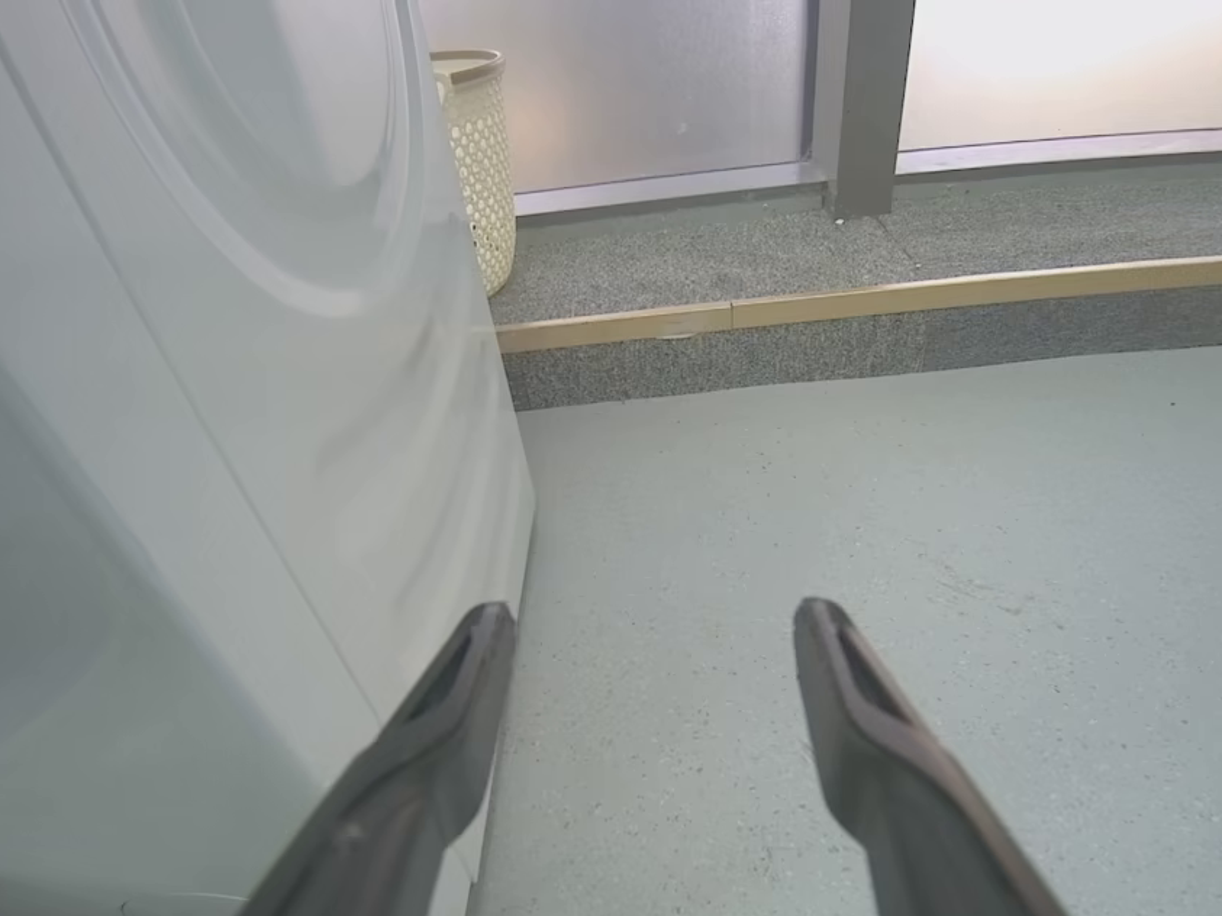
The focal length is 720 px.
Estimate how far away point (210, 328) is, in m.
0.239
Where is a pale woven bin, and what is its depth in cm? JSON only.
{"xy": [466, 70], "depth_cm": 73.7}
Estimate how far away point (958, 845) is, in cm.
7.0
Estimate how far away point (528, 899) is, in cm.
47.3
